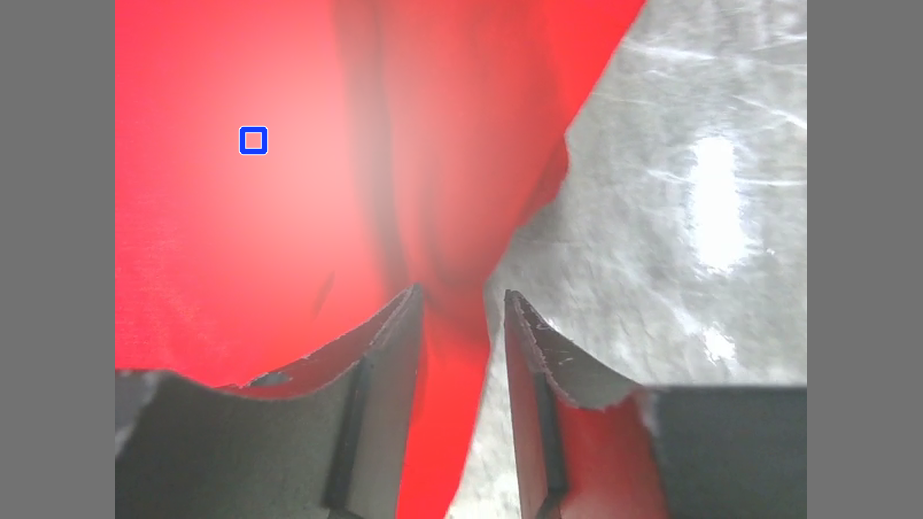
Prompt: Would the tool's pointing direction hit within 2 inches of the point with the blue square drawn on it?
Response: No

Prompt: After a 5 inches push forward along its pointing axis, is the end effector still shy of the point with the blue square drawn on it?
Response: No

